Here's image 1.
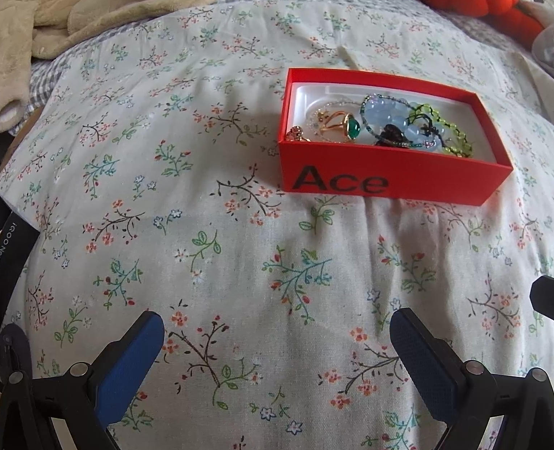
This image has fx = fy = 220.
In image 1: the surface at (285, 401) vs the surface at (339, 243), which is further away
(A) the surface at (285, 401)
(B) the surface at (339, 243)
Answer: B
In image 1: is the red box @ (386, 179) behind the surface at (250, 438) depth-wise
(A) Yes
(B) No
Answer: A
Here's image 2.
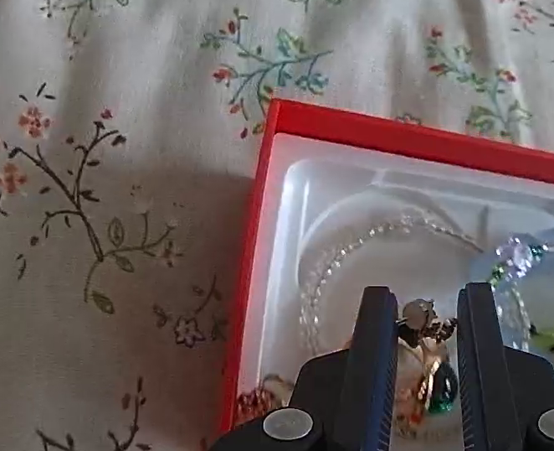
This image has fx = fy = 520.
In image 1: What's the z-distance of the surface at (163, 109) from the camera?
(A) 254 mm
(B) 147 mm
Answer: A
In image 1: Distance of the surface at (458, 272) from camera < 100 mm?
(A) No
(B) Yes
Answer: A
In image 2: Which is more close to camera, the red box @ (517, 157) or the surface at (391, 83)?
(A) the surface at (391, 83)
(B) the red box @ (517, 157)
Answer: B
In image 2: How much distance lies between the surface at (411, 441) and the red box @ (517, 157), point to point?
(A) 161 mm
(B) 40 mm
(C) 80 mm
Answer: C
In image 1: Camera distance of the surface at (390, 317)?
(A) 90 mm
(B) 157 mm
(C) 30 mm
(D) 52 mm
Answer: B
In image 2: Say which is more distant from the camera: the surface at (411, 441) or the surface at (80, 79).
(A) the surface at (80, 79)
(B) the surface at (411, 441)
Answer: A
